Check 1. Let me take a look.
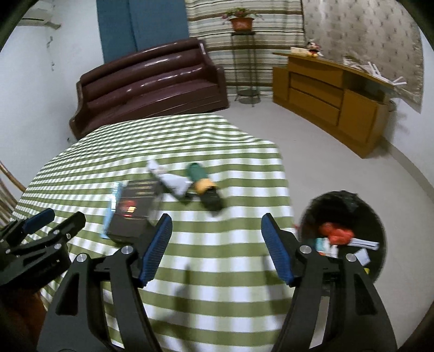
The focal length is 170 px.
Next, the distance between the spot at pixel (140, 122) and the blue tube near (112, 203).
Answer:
Roughly 14.5 inches
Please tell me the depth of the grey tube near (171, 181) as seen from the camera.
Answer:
Roughly 8.2 inches
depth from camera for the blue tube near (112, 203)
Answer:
Roughly 7.9 inches
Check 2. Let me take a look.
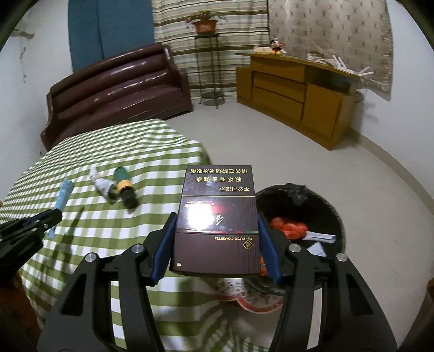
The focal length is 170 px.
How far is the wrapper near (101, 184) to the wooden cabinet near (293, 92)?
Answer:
Roughly 60.7 inches
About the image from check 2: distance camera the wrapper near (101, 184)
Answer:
Roughly 7.9 inches
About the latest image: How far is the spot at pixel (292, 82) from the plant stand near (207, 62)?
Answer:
Roughly 46.3 inches
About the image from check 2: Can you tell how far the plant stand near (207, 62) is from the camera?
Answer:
Roughly 71.4 inches
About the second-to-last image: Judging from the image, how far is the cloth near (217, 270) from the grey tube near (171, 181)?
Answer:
Roughly 4.8 inches
